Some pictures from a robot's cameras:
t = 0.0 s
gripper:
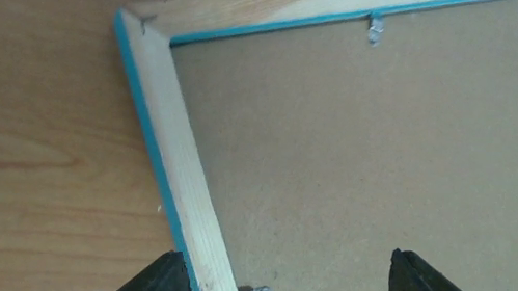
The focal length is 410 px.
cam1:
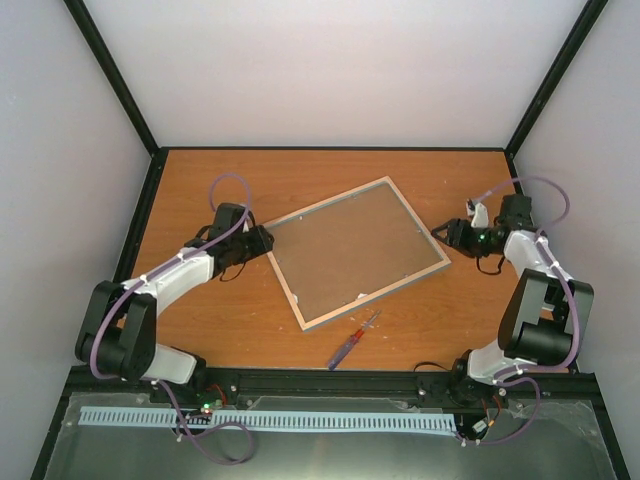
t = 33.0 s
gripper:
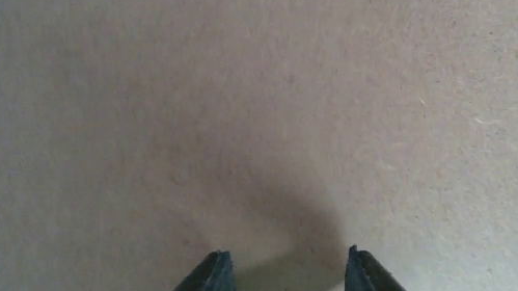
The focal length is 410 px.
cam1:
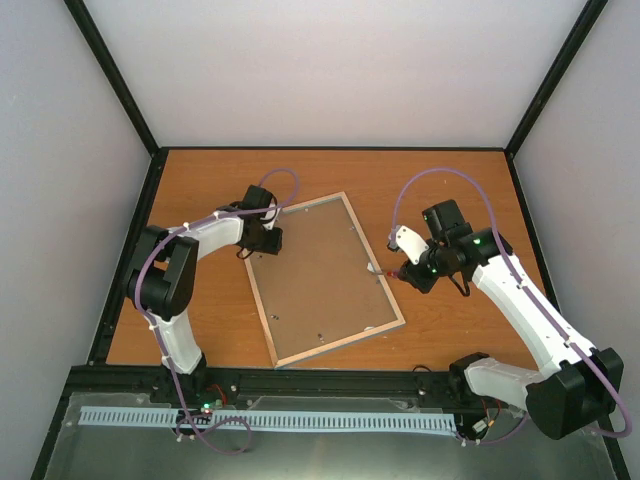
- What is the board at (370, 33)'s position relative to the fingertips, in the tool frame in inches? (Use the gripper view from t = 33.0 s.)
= right by 0.8, up by 1.9, forward by 1.5
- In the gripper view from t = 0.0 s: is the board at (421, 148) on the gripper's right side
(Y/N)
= Y
